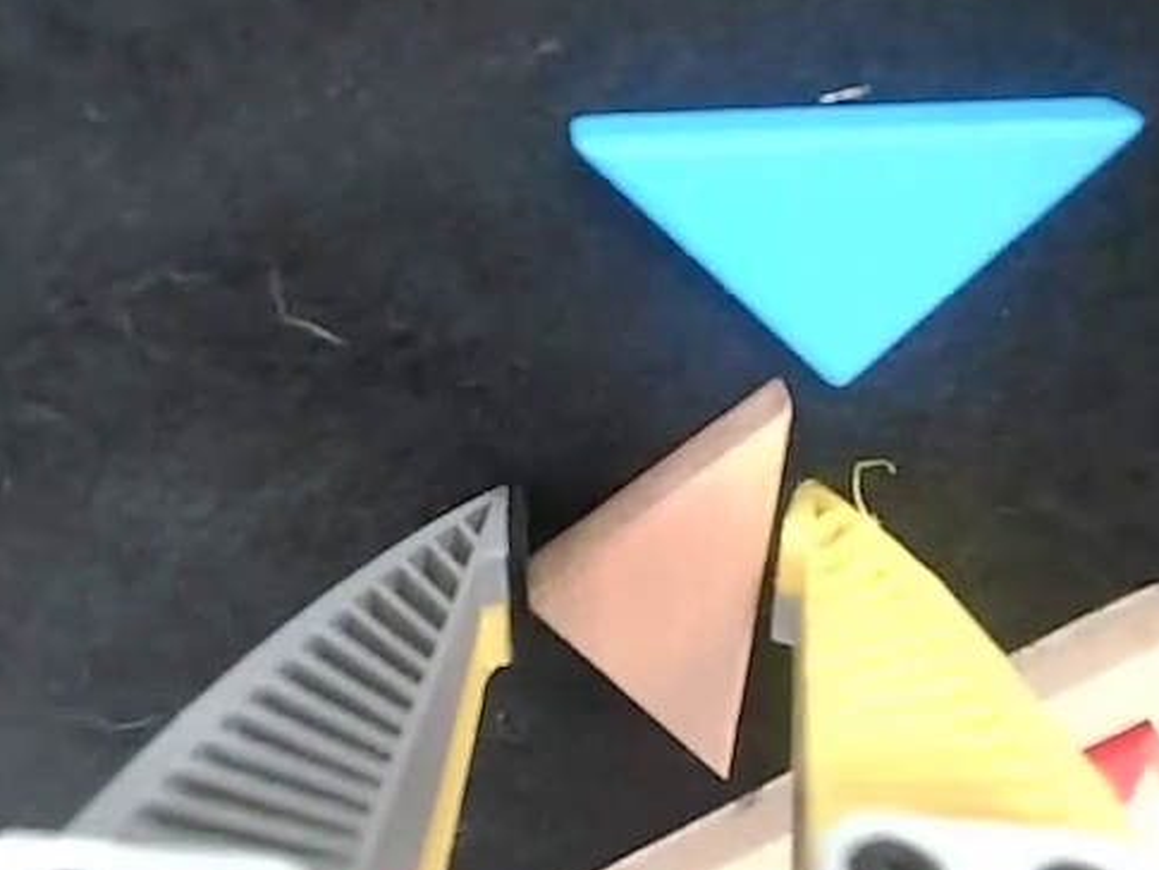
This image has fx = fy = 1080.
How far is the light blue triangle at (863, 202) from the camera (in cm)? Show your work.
Actual size ~ 2.8 cm
Opposite edges: (852, 89), (879, 356)
Size in pixels = sqrt((879 - 852)**2 + (356 - 89)**2) = 268 px
Depth = focal length * actual size / size in pixels = 1080 * 2.8 / 268 = 11.3 cm
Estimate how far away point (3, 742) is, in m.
0.150
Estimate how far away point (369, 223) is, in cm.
11.4
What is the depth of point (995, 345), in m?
0.119
